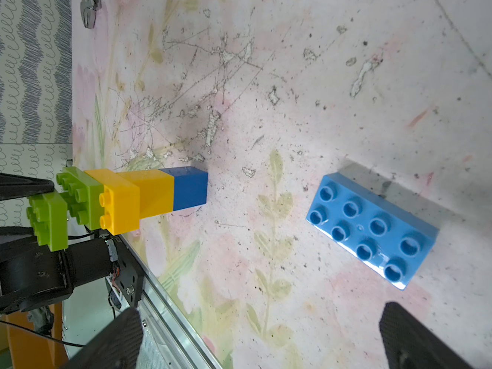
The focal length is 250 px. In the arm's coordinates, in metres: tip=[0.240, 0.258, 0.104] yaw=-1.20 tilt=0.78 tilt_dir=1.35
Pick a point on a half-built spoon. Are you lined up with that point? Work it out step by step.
Half-built spoon: pixel (152, 194)
Spot straight below the gripper: (348, 251)
Gap right in the image ~ -0.146 m
Gap up in the image ~ 0.029 m
Image right, in the arm's axes = (cos(yaw), sin(yaw)) = (cos(-1.20), sin(-1.20)) = (0.362, -0.932)
Image up, in the arm's axes = (-sin(yaw), cos(yaw)) = (0.932, 0.362)
Move = gap right * image right + gap up * image up = -0.146 * (0.362, -0.932) + 0.029 * (0.932, 0.362) = (-0.026, 0.147) m
Goal = tip + move = (0.240, 0.258) + (-0.026, 0.147) = (0.214, 0.405) m
Distance to move = sqrt((-0.026)**2 + 0.147**2) = 0.149 m
Lined up (within 0.02 m)? 0.149 >= 0.02, so no
